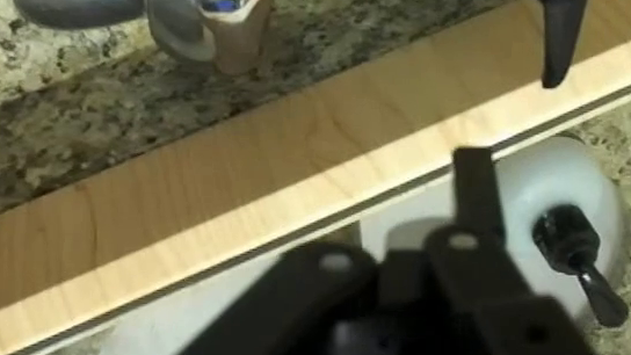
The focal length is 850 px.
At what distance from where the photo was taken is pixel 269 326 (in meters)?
0.11

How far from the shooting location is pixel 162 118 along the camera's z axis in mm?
383

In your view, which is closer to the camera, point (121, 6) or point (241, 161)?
point (241, 161)

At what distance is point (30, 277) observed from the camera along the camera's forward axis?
0.34 meters

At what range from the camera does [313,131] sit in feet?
1.13

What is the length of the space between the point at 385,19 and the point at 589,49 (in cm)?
9.9

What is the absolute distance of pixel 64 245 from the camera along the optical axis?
345 millimetres

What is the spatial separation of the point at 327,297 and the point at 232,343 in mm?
14

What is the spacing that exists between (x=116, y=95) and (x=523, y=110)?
19.0 centimetres

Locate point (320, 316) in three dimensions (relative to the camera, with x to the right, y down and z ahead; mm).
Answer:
(1, 17, 109)

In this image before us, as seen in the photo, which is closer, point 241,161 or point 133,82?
point 241,161

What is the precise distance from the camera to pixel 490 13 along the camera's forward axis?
1.193ft

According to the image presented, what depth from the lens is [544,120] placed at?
1.065 feet

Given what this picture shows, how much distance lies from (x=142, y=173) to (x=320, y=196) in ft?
0.26

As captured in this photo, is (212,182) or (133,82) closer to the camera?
(212,182)

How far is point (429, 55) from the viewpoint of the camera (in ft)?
1.17

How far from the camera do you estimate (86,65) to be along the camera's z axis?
43.0cm

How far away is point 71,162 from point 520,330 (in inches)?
12.35

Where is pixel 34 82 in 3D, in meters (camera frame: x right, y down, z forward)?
(-0.133, -0.046, 0.431)

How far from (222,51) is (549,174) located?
15.7 cm

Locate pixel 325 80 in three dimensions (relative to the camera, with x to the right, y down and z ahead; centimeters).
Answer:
(0.5, -4.2, 36.7)
